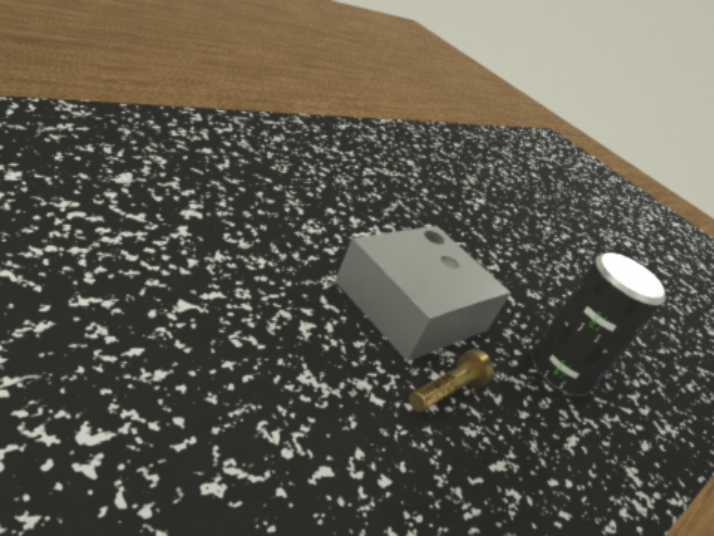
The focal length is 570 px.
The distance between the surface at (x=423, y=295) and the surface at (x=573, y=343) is 14 cm.
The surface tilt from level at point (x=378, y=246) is 0 degrees.
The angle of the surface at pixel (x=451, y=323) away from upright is 0 degrees.
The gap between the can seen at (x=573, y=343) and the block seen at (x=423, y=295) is 5 cm.
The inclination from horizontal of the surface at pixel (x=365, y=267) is 90 degrees.
